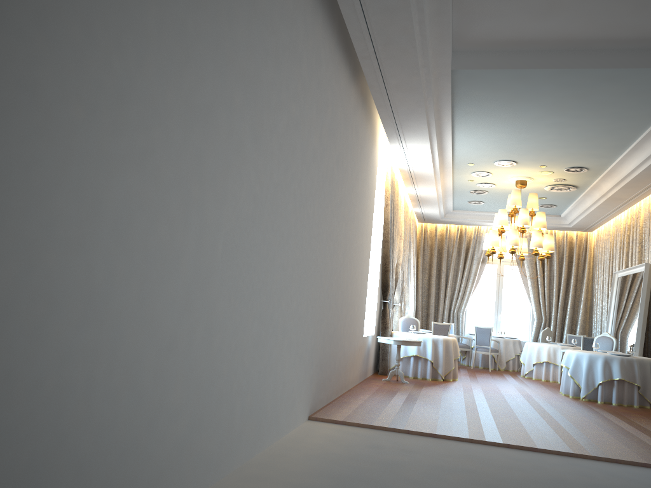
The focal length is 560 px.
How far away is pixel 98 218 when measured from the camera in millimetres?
2365

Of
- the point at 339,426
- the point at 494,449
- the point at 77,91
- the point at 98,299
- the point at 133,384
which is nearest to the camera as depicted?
the point at 77,91

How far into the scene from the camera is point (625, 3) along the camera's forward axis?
5.78m

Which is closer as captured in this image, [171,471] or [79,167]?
[79,167]

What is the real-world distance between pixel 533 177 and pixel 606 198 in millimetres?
1693

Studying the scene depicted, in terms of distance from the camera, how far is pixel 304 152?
5340mm

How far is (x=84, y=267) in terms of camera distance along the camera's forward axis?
2.30 meters

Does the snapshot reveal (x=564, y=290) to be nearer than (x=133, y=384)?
No

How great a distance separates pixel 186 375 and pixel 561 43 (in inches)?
232

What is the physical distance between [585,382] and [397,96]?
20.4 ft

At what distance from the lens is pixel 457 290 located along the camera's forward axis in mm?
16789

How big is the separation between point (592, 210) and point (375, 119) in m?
6.92

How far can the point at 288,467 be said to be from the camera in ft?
14.0

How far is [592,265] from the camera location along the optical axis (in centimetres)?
1629

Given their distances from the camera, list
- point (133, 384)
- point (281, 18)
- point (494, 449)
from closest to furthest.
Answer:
point (133, 384) < point (281, 18) < point (494, 449)

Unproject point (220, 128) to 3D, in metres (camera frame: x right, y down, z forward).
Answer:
(-0.65, -0.71, 3.47)

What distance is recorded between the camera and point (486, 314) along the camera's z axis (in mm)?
23157

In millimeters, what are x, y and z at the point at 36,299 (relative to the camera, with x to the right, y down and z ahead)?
(-1047, 202, 2043)

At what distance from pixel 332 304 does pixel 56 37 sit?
5.28m

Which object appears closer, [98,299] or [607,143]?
[98,299]

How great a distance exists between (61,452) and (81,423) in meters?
0.14

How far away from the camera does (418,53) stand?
20.6 feet

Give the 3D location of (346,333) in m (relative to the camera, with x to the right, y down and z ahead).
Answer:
(0.29, 1.28, 8.00)
